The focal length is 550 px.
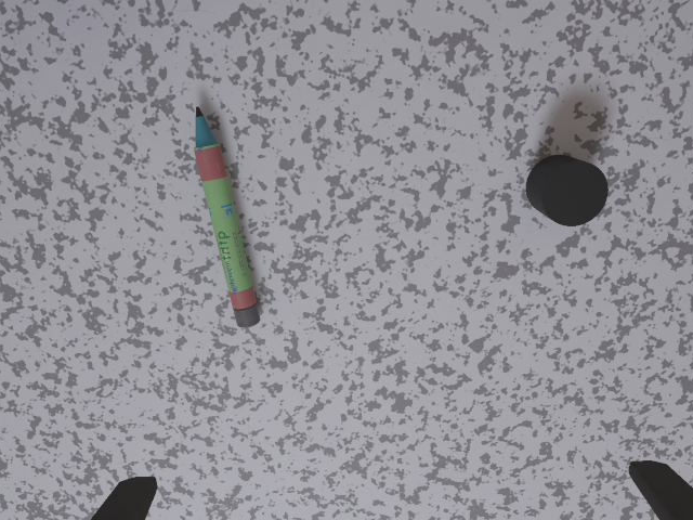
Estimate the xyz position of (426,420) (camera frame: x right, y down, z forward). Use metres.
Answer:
(0.050, 0.100, 0.341)

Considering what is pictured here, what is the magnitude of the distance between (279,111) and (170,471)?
23.7 cm

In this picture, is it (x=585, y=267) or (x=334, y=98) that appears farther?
(x=585, y=267)

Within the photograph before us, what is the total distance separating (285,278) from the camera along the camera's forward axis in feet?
1.03

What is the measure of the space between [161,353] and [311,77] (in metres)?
0.18

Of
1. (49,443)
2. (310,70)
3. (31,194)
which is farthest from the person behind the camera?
(49,443)

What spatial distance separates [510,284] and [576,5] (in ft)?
0.48

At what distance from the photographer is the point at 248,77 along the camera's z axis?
0.28 m

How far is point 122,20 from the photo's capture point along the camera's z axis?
27.2cm

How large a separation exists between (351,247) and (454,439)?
141mm

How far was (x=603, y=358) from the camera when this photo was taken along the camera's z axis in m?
0.33

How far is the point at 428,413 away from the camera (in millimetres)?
339

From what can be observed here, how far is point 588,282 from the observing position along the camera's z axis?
1.025 feet

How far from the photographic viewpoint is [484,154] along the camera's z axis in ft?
0.95

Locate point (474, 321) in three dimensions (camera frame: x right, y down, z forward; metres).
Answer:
(0.075, 0.036, 0.320)

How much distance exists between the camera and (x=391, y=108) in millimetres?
284
